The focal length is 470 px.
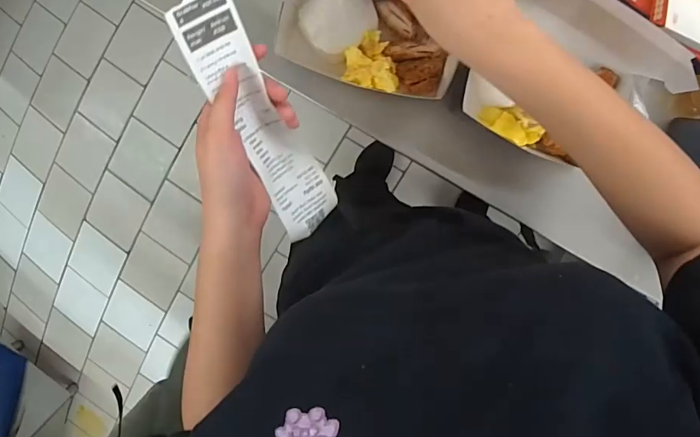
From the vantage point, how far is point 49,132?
1274mm

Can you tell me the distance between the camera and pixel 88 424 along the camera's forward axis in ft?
4.654

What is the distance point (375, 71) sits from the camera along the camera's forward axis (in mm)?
456

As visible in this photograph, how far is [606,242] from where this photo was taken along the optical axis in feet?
1.761

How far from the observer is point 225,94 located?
0.336 m

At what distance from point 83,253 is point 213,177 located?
4.339ft

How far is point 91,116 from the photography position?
1.288 metres

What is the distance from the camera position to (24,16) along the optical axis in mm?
1169

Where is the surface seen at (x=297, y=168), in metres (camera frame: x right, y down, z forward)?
(-0.044, -0.042, 0.394)

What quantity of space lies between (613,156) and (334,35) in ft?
0.962

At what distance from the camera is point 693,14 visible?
36.9cm

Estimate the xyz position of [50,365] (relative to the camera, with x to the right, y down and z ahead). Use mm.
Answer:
(-1087, 582, 1409)

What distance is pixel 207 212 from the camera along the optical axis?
0.343 meters

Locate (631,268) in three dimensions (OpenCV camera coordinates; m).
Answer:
(0.357, 0.078, 0.529)
